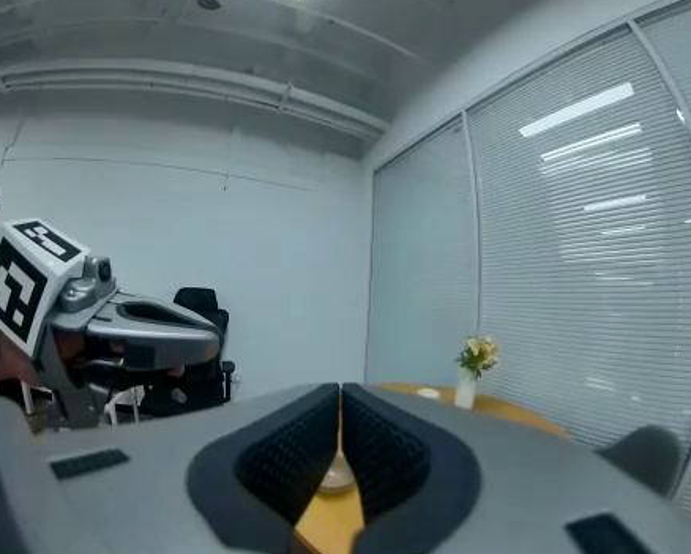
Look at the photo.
Input: Work out how far the spot at pixel (374,253) is from the camera's viewpoint. (Unit: feet) Tell me briefly.
Output: From the viewpoint of this photo, the spot at pixel (374,253) is 7.0 ft away.
Input: Depth to the spot at pixel (224,108), please. (Unit: feet) Tell me briefly.
Output: The spot at pixel (224,108) appears at a camera distance of 6.0 ft.
Input: Depth reading at the spot at pixel (169,123) in feet? Tell me briefly.
Output: Along the camera's viewing axis, the spot at pixel (169,123) is 5.3 ft out.
